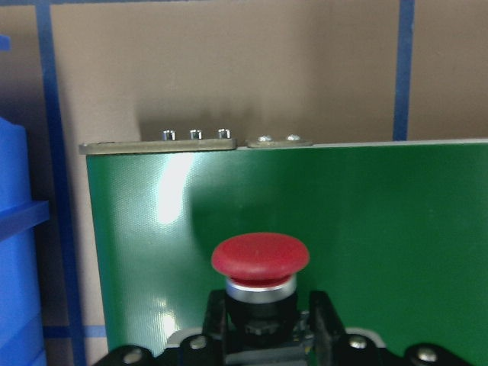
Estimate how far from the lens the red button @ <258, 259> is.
Roughly 14.7 cm from the viewpoint.
